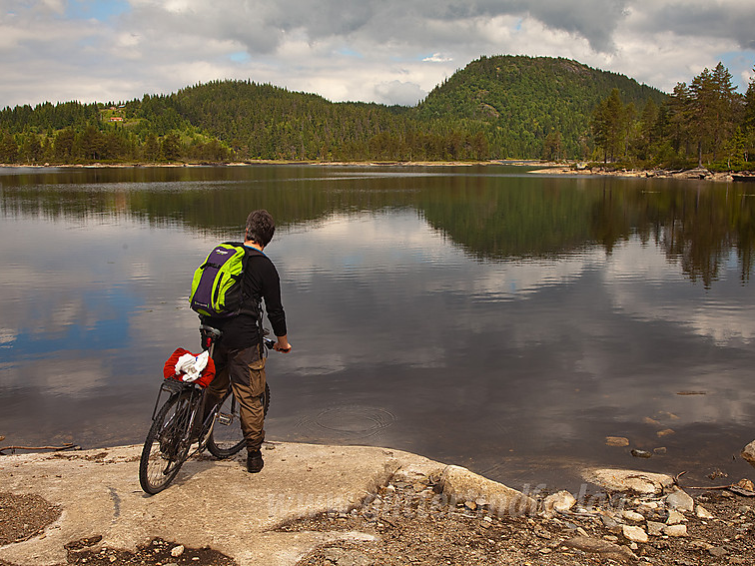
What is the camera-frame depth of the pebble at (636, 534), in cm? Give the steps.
Edges: (622, 533), (648, 535)
Actual size parallel to the image plane ≈ 26.8 cm
Apparent size = √((648 − 622)² + (535 − 533)²) = 26 px
Focal length ≈ 610 px
Depth = focal length × actual size ÷ apparent size = 610 × 26.8 ÷ 26 = 628.8 cm
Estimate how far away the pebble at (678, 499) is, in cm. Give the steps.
Edges: (665, 501), (693, 501)
Actual size parallel to the image plane ≈ 33.0 cm
Apparent size = 693 − 665 = 28 px
Depth = focal length × actual size ÷ apparent size = 610 × 33.0 ÷ 28 = 718.9 cm
